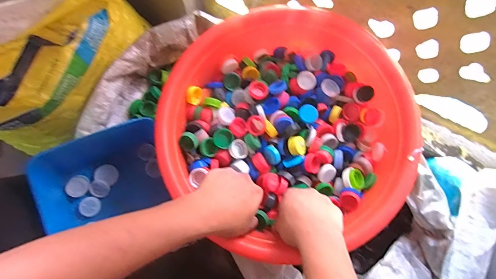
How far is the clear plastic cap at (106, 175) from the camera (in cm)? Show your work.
Edge pixels: (95, 169), (118, 178)
Actual size: about 4.4 cm
Size in pixels = sqrt((118 - 95)^2 + (178 - 169)^2) = 25 px
Focal length: about 320 px
Distance from the camera = focal length * actual size / size in pixels = 320 * 4.4 / 25 = 56.3 cm
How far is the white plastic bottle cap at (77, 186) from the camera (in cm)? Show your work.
Edge pixels: (64, 186), (89, 186)
Actual size: about 4.2 cm
Size in pixels = 89 - 64 = 25 px
Distance from the camera = focal length * actual size / size in pixels = 320 * 4.2 / 25 = 53.8 cm
